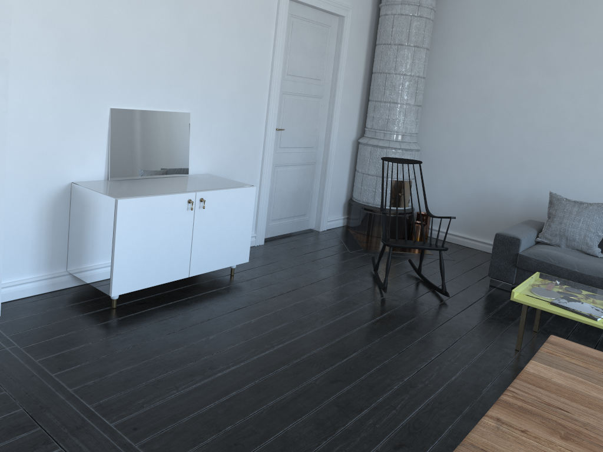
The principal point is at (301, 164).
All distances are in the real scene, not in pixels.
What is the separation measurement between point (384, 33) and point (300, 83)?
1.23 metres

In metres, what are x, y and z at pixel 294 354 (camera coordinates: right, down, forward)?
(-0.04, 1.09, 2.97)

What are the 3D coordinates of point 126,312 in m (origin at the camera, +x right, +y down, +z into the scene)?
(-1.10, 0.93, 3.27)

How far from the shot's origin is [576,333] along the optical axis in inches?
146

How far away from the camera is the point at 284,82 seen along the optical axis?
503 cm

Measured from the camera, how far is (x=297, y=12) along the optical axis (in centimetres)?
501

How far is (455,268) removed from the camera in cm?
498

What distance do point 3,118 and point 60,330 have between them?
1.23 metres

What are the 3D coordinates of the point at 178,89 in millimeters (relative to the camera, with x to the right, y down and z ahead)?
(-952, -575, 4000)

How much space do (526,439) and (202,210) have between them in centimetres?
273

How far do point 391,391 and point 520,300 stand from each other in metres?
1.11

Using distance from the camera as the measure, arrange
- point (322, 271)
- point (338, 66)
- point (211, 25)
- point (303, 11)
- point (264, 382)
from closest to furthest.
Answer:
point (264, 382), point (211, 25), point (322, 271), point (303, 11), point (338, 66)

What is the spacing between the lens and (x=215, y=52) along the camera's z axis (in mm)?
4230

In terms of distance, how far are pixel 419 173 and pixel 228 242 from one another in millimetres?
3035

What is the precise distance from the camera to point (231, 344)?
300 cm

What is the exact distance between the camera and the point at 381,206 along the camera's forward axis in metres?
4.49

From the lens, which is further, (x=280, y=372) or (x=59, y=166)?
(x=59, y=166)

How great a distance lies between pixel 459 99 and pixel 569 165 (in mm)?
1345

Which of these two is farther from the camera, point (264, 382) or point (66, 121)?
point (66, 121)

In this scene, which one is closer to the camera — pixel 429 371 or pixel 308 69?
pixel 429 371

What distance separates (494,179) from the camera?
5634 millimetres

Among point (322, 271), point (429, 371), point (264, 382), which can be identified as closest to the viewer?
point (264, 382)

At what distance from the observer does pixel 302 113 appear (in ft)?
17.5
